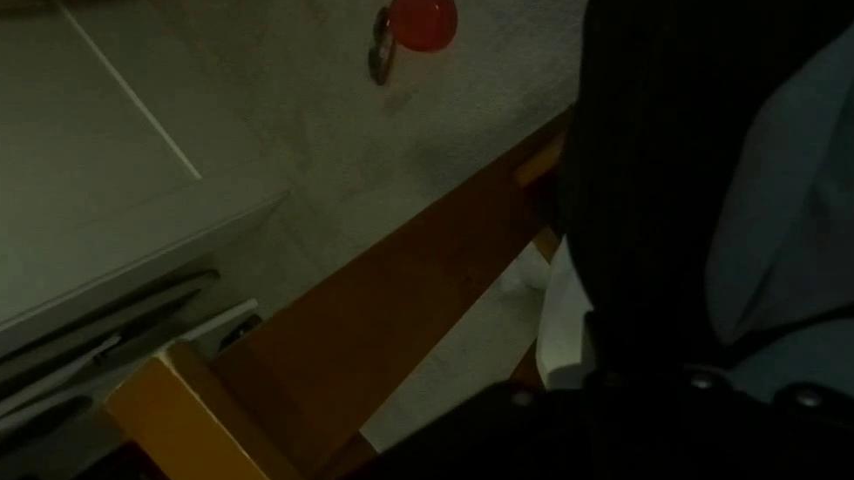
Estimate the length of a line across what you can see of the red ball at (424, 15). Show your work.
Actual size ≈ 11.4 cm
Edge pixels: (389, 15), (457, 15)
Size in the image = 457 - 389 = 68 px
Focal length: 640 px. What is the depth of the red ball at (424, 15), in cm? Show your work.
Distance = focal length · actual size / size in the image = 640 · 11.4 / 68 = 107.3 cm
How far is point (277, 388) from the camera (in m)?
0.309
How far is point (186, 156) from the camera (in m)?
1.272
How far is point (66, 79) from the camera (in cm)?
115.6
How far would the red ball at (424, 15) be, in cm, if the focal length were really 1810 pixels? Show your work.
Distance = focal length · actual size / size in the image = 1810 · 11.4 / 68 = 303.4 cm
